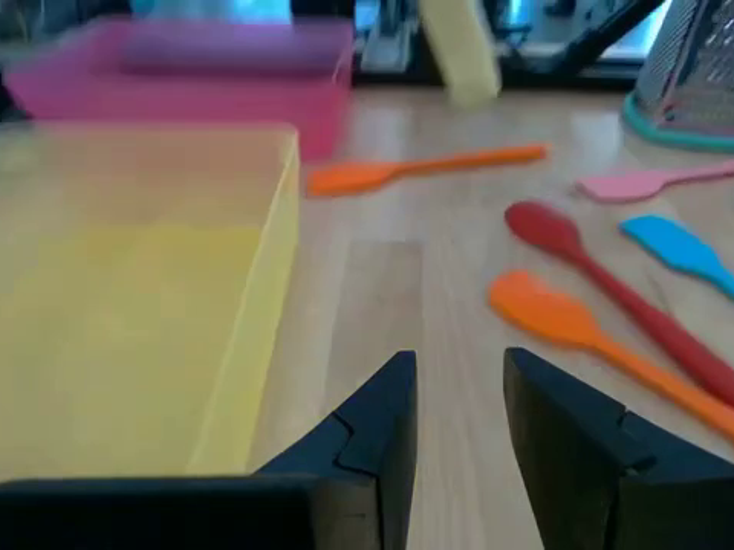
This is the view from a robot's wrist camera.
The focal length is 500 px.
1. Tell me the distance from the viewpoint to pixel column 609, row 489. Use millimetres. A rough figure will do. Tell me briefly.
About 58 mm from the camera.
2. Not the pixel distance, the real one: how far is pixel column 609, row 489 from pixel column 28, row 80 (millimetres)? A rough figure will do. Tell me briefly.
Estimated: 464 mm.
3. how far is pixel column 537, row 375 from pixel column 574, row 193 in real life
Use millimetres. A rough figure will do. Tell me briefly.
approx 319 mm
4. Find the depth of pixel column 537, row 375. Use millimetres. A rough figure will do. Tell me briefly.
Close to 87 mm.
